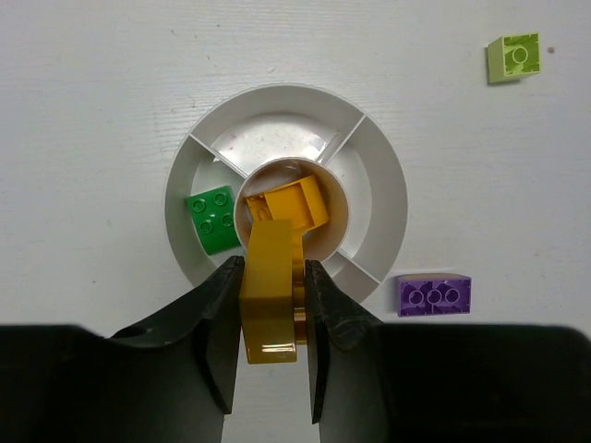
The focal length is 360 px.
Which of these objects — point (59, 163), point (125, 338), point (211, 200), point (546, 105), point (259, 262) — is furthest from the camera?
point (546, 105)

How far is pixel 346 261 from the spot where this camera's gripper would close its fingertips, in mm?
157

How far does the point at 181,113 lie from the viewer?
11.67 inches

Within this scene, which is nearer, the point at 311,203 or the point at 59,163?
the point at 311,203

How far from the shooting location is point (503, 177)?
32.2 centimetres

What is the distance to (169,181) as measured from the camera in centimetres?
21.3

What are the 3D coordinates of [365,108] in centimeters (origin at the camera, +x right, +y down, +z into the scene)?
(6.5, -9.9, 30.7)

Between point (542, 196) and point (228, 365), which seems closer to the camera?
point (228, 365)

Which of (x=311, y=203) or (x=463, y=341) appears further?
(x=311, y=203)

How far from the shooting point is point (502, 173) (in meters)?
0.322

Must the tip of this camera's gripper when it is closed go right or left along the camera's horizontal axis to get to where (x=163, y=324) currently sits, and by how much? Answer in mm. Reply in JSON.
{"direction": "left", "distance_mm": 22}

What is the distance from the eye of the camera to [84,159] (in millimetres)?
295

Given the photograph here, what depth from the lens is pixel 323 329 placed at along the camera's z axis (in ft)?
0.252

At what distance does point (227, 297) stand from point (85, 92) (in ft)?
0.882

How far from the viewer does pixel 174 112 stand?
296 mm

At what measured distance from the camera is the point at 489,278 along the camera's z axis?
0.332m

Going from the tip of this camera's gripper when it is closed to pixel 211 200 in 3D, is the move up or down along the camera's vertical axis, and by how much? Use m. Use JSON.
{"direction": "up", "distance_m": 0.034}

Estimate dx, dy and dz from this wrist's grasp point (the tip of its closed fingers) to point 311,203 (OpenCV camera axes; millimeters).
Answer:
(19, -30, 66)

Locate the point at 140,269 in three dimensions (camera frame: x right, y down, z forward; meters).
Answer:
(-0.126, 0.037, 0.308)

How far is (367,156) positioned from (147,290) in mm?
212

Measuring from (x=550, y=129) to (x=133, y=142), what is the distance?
1.191 ft

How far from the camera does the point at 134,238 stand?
1.000 feet

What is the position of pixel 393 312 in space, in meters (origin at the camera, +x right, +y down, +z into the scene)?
(0.096, 0.079, 0.328)

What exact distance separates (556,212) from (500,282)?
3.23 inches

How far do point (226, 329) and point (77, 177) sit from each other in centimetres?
26.1

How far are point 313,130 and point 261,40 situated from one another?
0.089m

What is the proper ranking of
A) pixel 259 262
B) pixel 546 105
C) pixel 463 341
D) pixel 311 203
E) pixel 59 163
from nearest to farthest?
1. pixel 463 341
2. pixel 259 262
3. pixel 311 203
4. pixel 59 163
5. pixel 546 105
